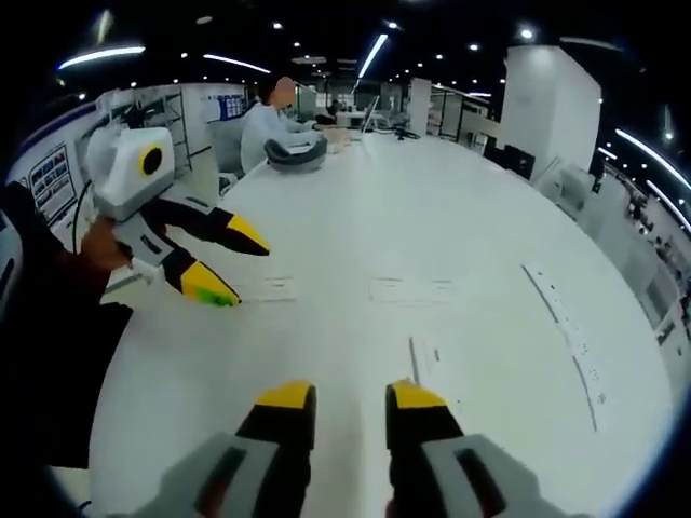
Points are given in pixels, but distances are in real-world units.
Report the point-to-point distance between the point at column 194, row 126 and the point at column 268, row 189. Answer: 192.8 in
Does the point at column 194, row 126 lie farther from the camera than the point at column 268, row 189? Answer: Yes
Work out how far the point at column 364, row 236 is from the camera's viewpoint. Answer: 12.9 in
nearer the camera? the point at column 490, row 160 or the point at column 346, row 117 Answer: The point at column 490, row 160
depth of the point at column 362, row 345 Answer: 7.8 in
Give me the range from the camera to the point at column 523, row 312. Answer: 9.0 in
